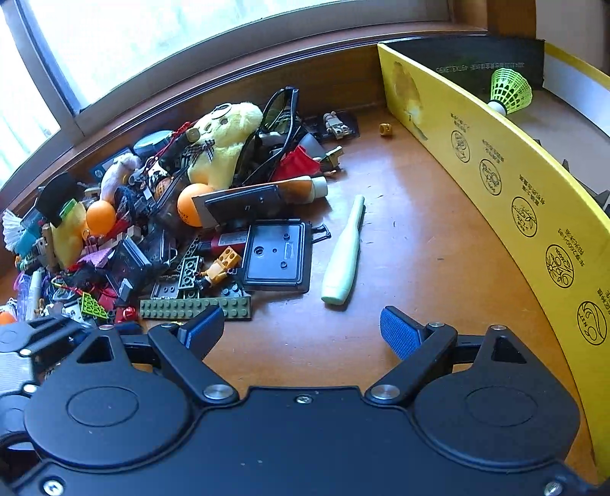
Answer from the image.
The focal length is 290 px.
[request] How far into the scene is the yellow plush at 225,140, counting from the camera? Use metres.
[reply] Somewhere near 0.247 metres.
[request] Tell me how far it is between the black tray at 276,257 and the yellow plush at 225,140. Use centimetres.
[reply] Just about 12.3 centimetres.
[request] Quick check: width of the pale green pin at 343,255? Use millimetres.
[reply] 19 millimetres or so.
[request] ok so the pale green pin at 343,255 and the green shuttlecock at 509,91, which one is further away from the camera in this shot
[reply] I'd go with the green shuttlecock.
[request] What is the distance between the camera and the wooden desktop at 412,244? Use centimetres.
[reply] It's about 20.3 centimetres away.
